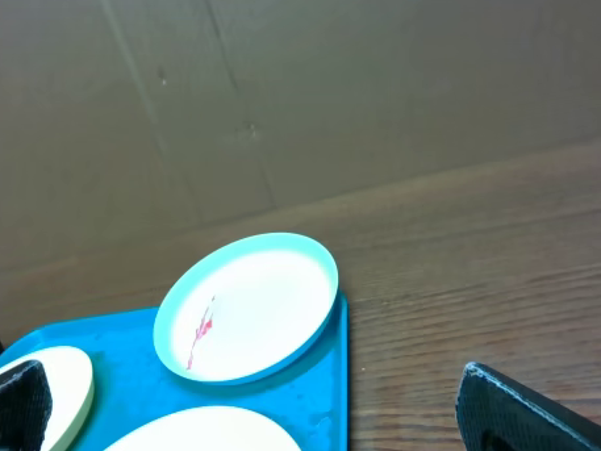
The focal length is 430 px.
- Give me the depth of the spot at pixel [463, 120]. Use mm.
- 554 millimetres
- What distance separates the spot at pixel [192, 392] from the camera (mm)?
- 351 millimetres
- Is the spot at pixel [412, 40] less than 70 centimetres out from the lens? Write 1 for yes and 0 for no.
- 1
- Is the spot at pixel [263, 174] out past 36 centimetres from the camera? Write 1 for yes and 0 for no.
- 1
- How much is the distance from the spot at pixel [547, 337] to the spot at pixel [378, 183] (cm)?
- 33.1 centimetres
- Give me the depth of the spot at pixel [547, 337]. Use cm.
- 31.1 centimetres
